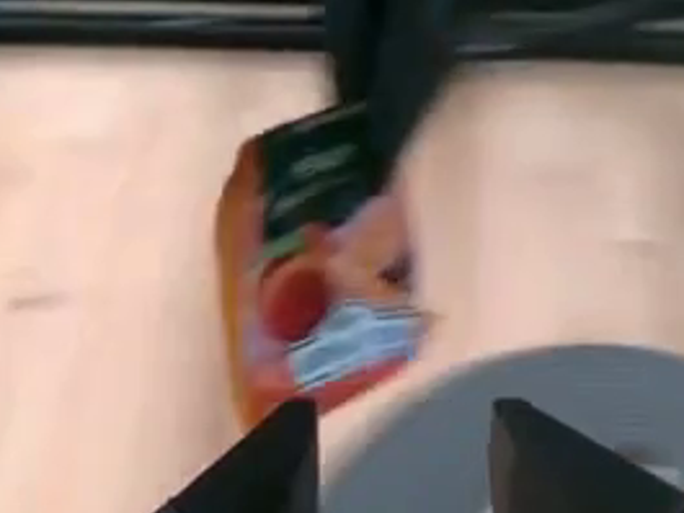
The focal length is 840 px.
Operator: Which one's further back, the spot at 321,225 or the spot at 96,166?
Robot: the spot at 96,166
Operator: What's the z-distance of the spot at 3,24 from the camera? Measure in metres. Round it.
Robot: 0.65 m
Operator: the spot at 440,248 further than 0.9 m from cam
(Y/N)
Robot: N
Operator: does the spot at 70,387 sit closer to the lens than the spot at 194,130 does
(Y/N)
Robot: Y
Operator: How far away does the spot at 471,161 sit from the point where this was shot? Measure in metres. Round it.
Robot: 0.58 m
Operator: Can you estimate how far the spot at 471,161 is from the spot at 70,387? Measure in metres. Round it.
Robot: 0.30 m
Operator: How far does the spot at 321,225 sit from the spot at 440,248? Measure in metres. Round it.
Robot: 0.37 m
